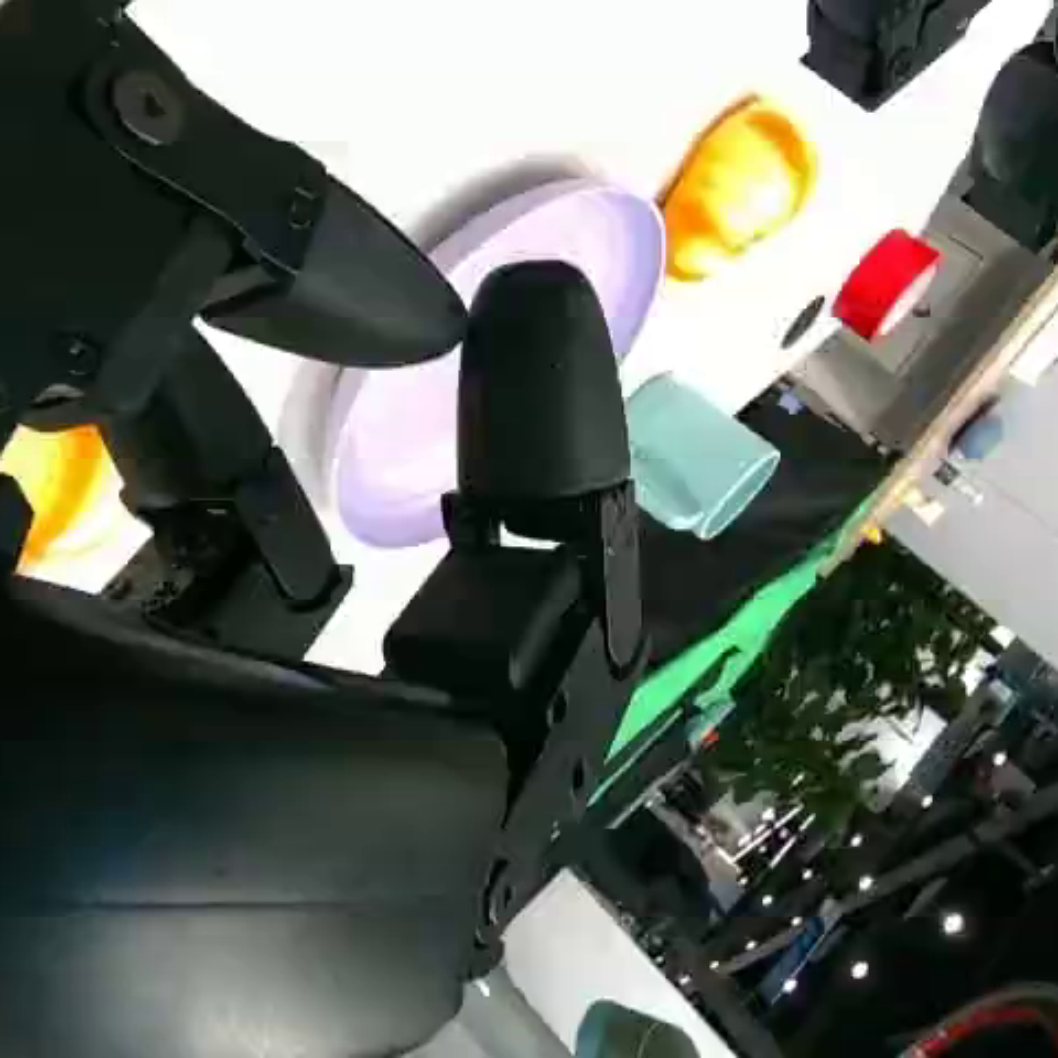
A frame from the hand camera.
Prompt: Estimate how far from the lens the orange bread located at (735, 181) is. I need it in millimeters. A rough figure will do. Number only.
Response: 404

Prompt: What's the grasp width for the orange bread located at (735, 181)? I need it in millimeters. A rough figure will do. Number only.
Response: 82

Prompt: How far is the white worktop located at (481, 89) from me, looking through this camera? I need it in millimeters. A rough figure will do. Number only.
Response: 278

Prompt: Please compute the straight-line distance between the orange bread located at (735, 181) and the teal mug located at (699, 470). I need it in millimeters. A rough figure will do. Number only.
Response: 202

